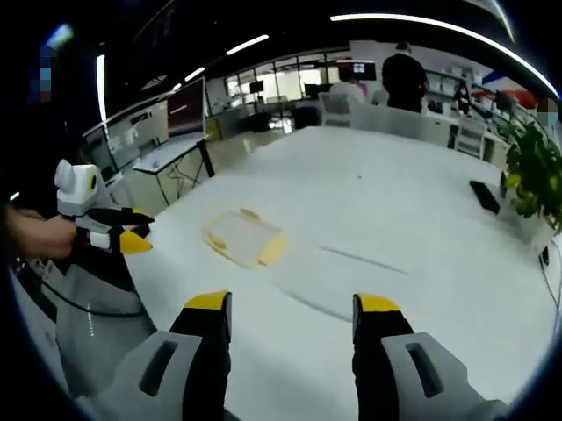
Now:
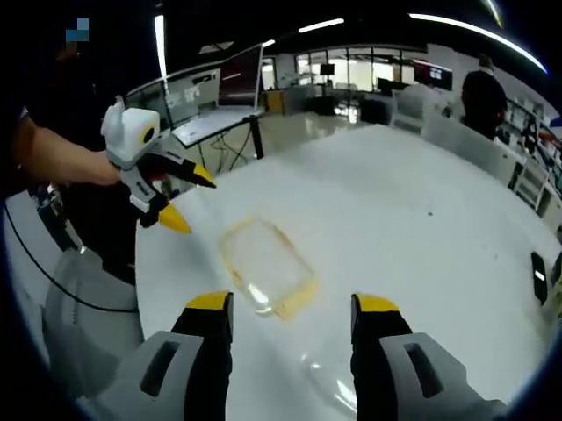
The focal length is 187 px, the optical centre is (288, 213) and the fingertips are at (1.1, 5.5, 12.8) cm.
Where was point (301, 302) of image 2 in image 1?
[275, 250]
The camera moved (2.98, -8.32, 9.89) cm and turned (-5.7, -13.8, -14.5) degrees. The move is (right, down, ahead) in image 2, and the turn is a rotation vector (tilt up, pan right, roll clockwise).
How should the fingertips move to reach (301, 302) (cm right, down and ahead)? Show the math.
Same point in image 1: (275, 250)
Lens distortion: too large to triangulate
Depth: about 23.0 cm
Right of the camera: about 1.7 cm
Down from the camera: about 12.0 cm
From the fingertips = (right, down, depth) - fingertips = (1.7, 12.0, 23.0) - (1.1, 5.5, 12.8) = (0.6, 6.5, 10.2) cm
Is that point where the fingertips would close? no
